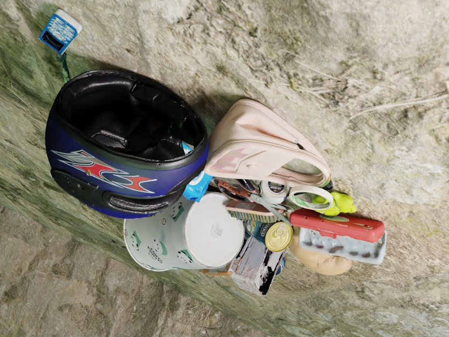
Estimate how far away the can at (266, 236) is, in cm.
119.9
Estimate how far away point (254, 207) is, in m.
1.129
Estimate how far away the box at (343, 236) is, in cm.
107.3
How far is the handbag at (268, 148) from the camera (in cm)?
91.6
